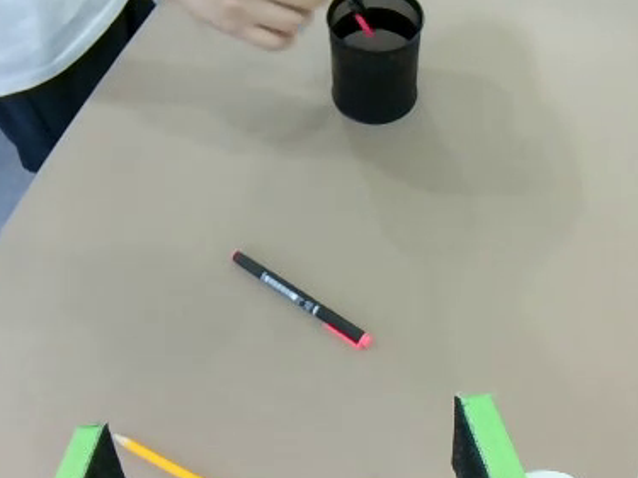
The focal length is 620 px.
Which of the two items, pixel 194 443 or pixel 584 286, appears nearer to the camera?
pixel 194 443

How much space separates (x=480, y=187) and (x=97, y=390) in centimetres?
37.0

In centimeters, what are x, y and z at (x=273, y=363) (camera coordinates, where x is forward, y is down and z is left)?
(47.6, 9.7, 3.5)

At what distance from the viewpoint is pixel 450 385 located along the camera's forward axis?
0.459m

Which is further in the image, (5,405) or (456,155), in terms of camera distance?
(456,155)

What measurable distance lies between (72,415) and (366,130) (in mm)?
363

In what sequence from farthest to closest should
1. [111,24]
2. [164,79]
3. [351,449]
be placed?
[111,24]
[164,79]
[351,449]

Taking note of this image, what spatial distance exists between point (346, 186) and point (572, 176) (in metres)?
0.209

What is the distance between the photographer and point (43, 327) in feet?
1.641

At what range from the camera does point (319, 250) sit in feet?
1.694

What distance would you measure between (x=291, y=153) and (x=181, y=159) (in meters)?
0.105

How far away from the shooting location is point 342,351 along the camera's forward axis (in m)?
0.476

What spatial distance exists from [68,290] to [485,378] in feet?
1.186

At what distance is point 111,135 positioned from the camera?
1.924 feet

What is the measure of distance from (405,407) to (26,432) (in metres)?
0.312

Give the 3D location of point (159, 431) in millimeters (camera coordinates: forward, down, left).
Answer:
(457, 151, 124)

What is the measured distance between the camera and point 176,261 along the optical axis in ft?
1.708

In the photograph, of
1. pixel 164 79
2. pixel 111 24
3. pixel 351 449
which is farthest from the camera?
pixel 111 24

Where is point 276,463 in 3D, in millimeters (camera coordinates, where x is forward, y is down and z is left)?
(441, 168, 30)

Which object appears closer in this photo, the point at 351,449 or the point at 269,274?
the point at 351,449

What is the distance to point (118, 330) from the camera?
0.496 m

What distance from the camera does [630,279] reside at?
48.4 centimetres

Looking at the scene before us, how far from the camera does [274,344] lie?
48.3 cm
